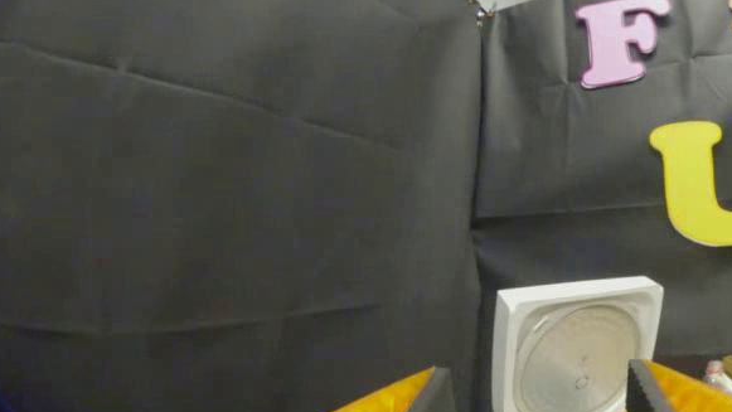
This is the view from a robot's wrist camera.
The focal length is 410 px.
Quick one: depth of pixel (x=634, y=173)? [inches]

Maybe 32 inches.

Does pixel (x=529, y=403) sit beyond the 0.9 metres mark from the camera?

no

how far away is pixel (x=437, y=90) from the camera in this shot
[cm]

Approximately 115 centimetres.

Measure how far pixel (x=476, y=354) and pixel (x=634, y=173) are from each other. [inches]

Best guess: 29 inches.

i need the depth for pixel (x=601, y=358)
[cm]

The camera is 46 centimetres from pixel (x=601, y=358).

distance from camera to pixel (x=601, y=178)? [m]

Roughly 0.88 metres from the viewpoint.

